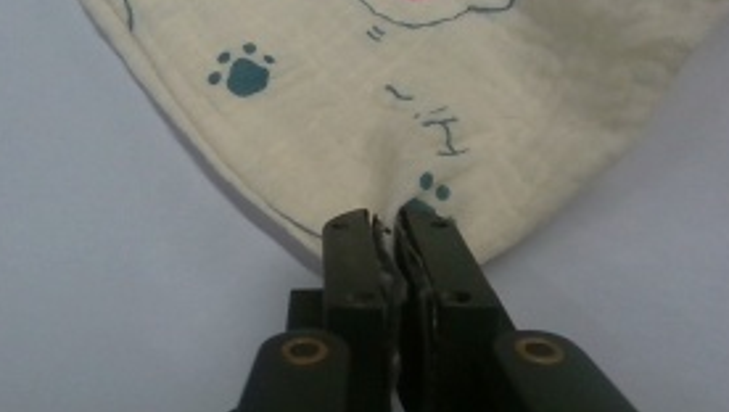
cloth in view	Yes
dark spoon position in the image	Not in the image
